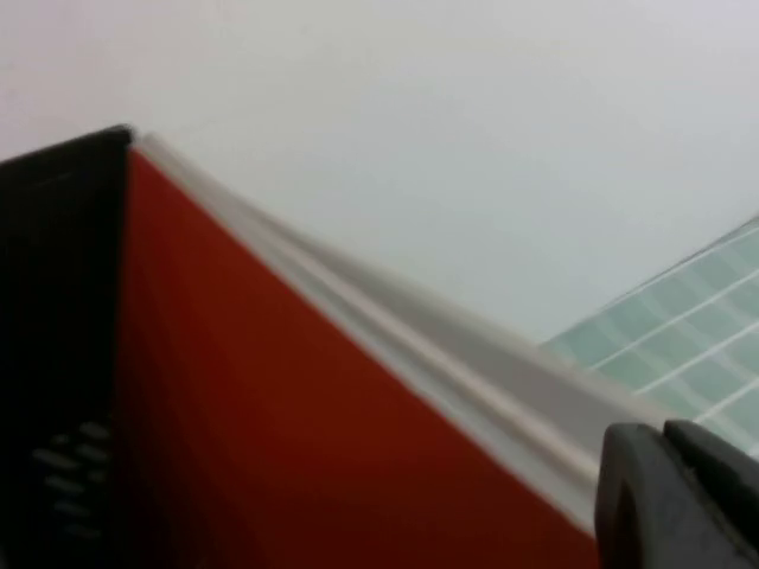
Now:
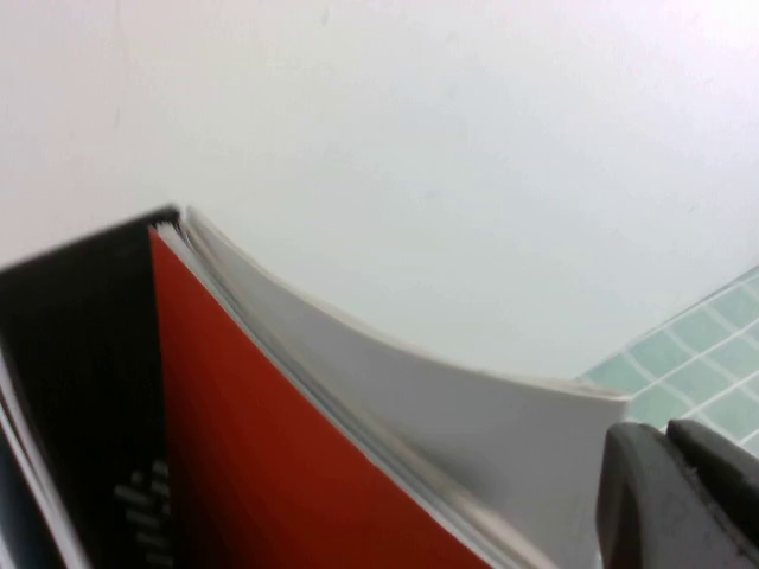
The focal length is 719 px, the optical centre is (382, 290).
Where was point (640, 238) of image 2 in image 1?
[627, 195]
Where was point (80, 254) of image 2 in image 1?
[11, 178]
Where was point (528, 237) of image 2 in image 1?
[515, 188]
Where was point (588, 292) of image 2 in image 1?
[571, 250]
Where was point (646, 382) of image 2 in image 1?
[620, 346]
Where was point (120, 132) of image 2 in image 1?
[61, 32]
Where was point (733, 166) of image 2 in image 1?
[724, 122]
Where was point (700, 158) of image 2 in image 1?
[693, 111]
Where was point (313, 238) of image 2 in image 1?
[285, 176]
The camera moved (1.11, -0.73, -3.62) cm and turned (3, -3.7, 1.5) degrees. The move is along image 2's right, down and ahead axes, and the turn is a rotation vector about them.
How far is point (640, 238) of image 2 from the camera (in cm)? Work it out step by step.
In image 1: (627, 195)
Lens distortion: small
With the camera's turn undone = (627, 195) rotated by (-3, 3.7, -1.5) degrees = (676, 224)
Shift in x = 676 - 640 = 36 px
Pixels from centre = 676 - 382 = 294 px
Depth = (focal length × move right - pixels from centre × move ahead) / shift = (719 × 1.11 - 294 × (-3.62)) / 36 = (798.09 - (-1064.28)) / 36 = 1862.37 / 36 = 51.7 cm
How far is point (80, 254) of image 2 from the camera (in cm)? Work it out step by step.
In image 1: (11, 178)
Lens distortion: small
With the camera's turn undone = (11, 178) rotated by (-3, 3.7, -1.5) degrees = (68, 228)
Shift in y = 228 - 254 = -26 px
Pixels from centre = 228 - 290 = -62 px
Depth = (focal length × move down - pixels from centre × move ahead) / shift = (719 × (-0.73) - (-62) × (-3.62)) / (-26) = (-524.87 - 224.44) / (-26) = -749.31 / (-26) = 28.8 cm
